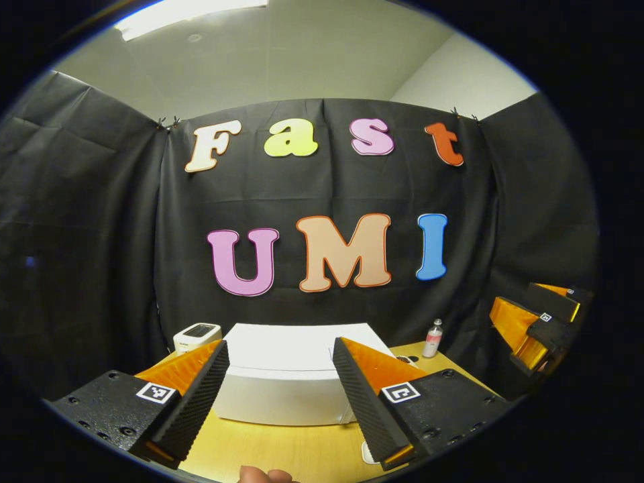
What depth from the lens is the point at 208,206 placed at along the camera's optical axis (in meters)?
0.793

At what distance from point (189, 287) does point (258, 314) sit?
0.332 m

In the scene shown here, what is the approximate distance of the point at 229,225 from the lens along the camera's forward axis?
79.4 centimetres

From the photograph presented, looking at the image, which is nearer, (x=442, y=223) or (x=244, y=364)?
(x=244, y=364)

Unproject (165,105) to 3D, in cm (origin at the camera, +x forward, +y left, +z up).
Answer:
(89.9, 101.0, 112.0)

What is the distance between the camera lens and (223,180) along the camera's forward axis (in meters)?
0.806

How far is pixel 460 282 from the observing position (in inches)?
31.65

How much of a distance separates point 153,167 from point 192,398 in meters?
1.140

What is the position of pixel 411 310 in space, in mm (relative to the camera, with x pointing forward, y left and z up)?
(804, -387, -315)

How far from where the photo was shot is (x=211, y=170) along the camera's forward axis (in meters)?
0.804

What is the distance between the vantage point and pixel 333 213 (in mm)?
821

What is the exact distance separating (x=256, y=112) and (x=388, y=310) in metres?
1.179

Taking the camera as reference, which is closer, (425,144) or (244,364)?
(244,364)

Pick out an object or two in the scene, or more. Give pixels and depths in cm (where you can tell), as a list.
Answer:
- wooden counter (280,449)
- white microwave oven (287,376): 33.2 cm

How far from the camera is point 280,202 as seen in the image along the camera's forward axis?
813 mm

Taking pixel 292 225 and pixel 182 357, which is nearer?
pixel 182 357

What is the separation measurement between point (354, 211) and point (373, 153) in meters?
0.326

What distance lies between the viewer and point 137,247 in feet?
2.184
